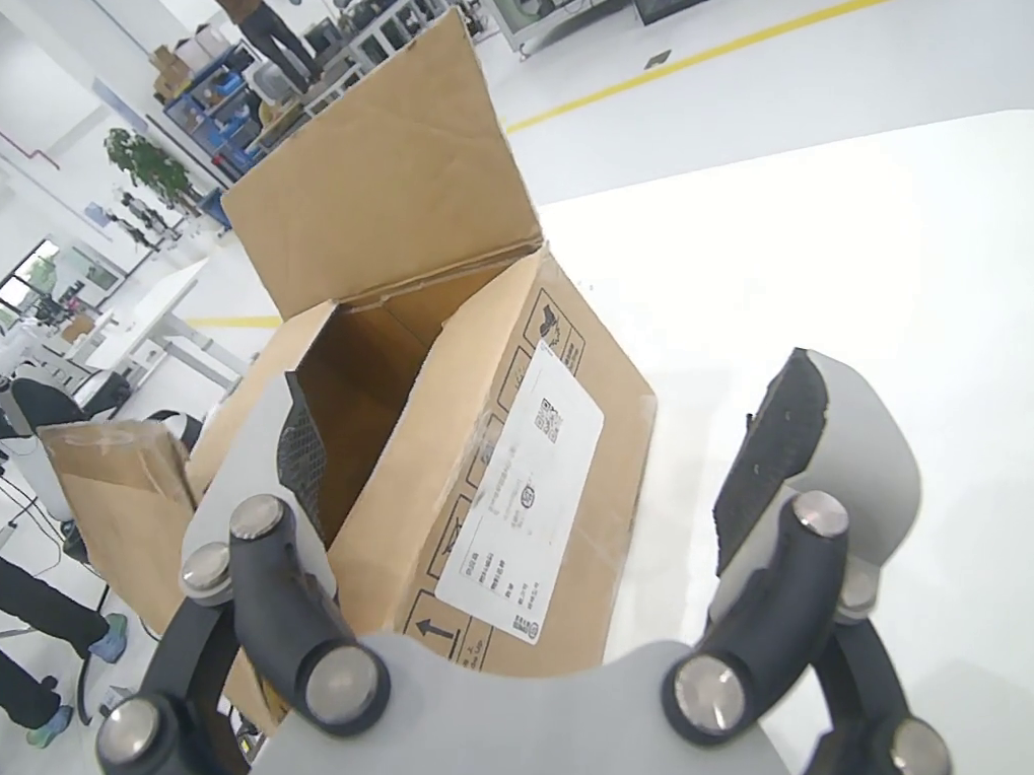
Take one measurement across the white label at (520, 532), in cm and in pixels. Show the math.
Actual size ≈ 12.3 cm
Edges: (484, 620), (581, 387)
Size in pixels = √((581 - 484)² + (620 - 387)²) = 252 px
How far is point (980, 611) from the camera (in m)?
0.194
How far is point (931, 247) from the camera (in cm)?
30.2
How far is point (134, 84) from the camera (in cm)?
481.6
